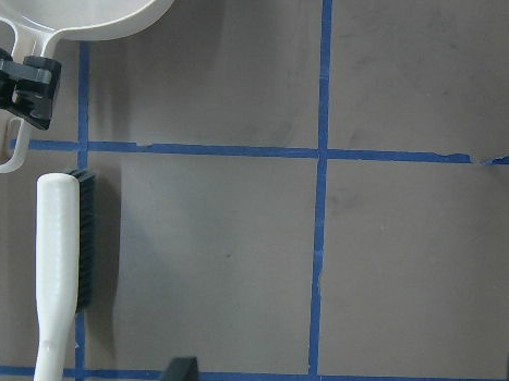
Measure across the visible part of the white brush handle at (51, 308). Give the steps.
True size ≈ 3.2 cm
Edge pixels: (37, 308), (74, 310)
Apparent size = sqrt((74 - 37)^2 + (310 - 308)^2) = 37 px
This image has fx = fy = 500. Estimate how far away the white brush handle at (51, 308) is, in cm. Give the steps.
Depth = focal length * true size / apparent size = 500 * 3.2 / 37 = 43.2 cm
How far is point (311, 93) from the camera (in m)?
0.510
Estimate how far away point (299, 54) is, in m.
0.507
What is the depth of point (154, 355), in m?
0.525
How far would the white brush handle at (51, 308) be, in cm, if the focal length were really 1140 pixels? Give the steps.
Depth = focal length * true size / apparent size = 1140 * 3.2 / 37 = 98.6 cm
